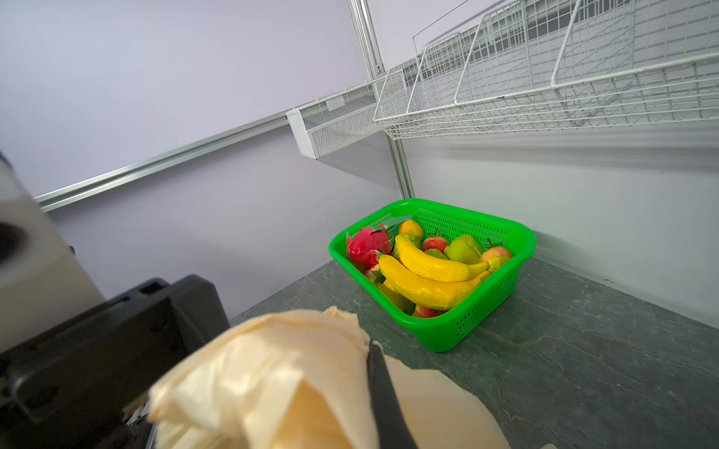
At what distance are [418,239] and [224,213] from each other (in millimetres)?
480

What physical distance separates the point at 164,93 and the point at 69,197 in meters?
0.255

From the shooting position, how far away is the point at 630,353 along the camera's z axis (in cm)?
30.4

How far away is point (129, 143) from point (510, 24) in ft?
2.350

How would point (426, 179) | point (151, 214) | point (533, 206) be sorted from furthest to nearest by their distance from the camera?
point (426, 179), point (151, 214), point (533, 206)

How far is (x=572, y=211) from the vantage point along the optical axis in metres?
0.419

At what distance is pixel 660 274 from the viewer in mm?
348

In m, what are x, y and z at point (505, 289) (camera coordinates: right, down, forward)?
(0.223, 0.109, 0.397)

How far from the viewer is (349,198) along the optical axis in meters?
0.765

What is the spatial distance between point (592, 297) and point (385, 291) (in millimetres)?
313

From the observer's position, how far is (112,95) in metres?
0.489

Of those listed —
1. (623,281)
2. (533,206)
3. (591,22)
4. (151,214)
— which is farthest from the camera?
(151,214)

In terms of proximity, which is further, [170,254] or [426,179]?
[426,179]

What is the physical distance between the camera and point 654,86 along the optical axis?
0.179m

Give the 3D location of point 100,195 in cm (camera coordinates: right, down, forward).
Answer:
(-53.7, -3.9, 51.4)

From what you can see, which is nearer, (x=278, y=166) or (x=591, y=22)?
(x=591, y=22)

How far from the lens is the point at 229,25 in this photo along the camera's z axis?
553 millimetres

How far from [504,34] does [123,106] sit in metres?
0.701

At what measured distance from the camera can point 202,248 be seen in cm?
61.4

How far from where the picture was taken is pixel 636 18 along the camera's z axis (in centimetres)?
27.3

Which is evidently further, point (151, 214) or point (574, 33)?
point (151, 214)

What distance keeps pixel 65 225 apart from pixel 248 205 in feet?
1.092

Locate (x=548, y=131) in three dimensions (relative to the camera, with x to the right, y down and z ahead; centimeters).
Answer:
(29.9, -12.8, 40.8)
